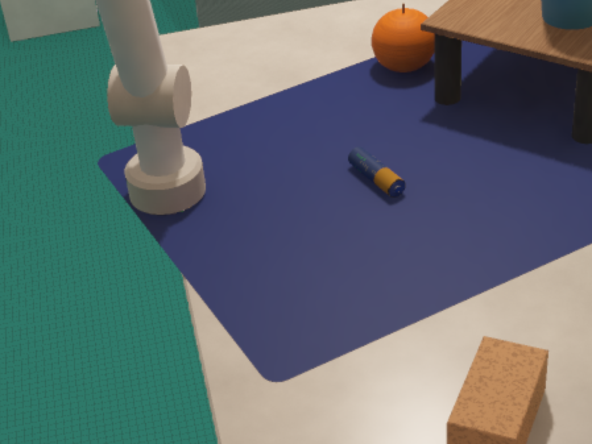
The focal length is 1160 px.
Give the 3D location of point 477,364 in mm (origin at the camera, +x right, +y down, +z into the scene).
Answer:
(126, 98, 803)

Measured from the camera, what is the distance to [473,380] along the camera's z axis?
79.2cm

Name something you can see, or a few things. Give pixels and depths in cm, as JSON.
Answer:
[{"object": "box", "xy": [496, 407], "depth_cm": 77.0}, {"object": "battery", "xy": [376, 171], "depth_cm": 103.4}]

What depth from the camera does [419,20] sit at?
3.814 feet

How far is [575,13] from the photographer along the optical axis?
105.0 cm

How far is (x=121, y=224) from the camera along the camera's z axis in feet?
7.861

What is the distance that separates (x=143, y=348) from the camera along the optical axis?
2094 mm

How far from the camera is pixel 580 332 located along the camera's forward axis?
0.878m

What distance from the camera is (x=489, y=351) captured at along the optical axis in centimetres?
81.3

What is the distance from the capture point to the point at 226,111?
1.165 metres

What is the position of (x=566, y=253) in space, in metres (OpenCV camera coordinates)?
(0.219, 0.026, 0.952)
